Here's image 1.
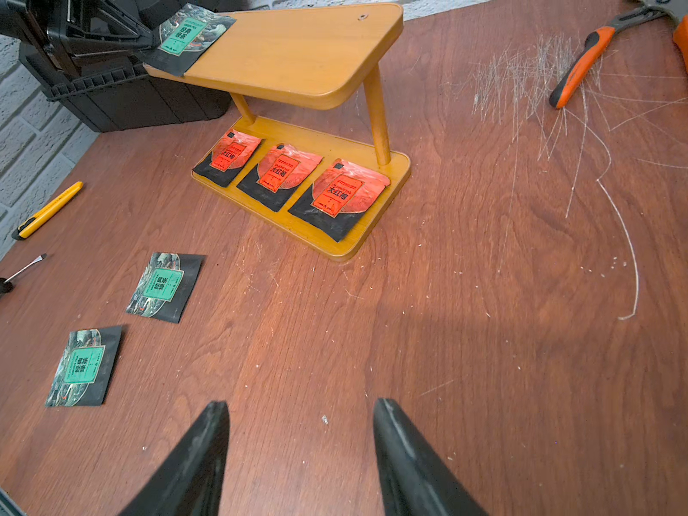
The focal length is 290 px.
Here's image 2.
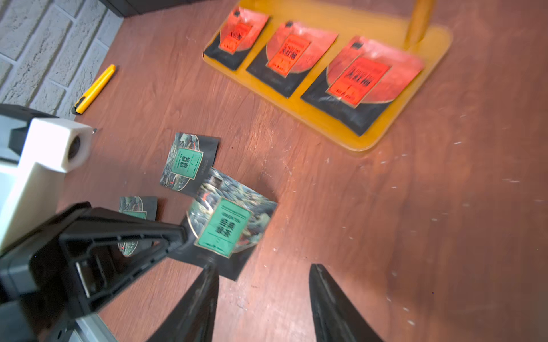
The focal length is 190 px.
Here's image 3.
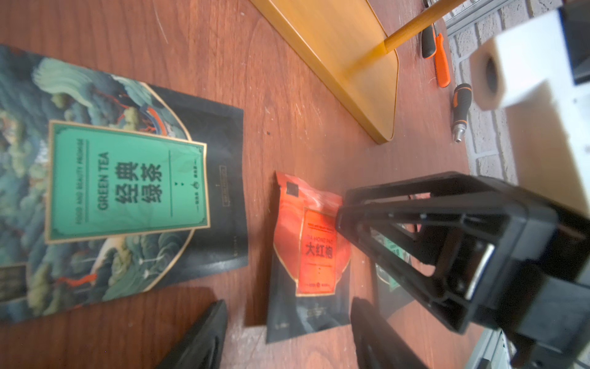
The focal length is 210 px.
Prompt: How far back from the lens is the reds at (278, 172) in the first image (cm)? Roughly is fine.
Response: 36 centimetres

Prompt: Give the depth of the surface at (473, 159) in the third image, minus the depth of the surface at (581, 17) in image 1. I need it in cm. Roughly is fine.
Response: 17 centimetres

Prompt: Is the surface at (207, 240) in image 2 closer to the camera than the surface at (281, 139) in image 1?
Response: yes

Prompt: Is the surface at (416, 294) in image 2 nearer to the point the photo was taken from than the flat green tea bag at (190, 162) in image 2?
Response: yes

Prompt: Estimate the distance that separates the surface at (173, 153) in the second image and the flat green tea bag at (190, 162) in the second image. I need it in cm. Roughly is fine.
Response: 4 centimetres

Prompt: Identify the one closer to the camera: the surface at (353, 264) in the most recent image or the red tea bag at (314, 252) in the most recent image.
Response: the red tea bag at (314, 252) in the most recent image

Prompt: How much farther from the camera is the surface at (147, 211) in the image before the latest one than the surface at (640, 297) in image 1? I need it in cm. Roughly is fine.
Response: 4 centimetres

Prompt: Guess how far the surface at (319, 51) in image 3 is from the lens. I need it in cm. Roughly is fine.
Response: 16 centimetres

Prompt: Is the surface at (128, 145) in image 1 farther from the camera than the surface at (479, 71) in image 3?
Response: yes

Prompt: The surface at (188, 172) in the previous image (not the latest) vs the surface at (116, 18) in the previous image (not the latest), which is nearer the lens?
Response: the surface at (188, 172) in the previous image (not the latest)

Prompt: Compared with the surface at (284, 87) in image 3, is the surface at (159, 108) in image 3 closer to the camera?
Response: yes

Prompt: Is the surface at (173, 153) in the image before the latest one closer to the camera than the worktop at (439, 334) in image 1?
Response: no

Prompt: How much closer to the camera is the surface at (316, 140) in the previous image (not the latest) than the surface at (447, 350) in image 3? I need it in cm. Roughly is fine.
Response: 6 centimetres

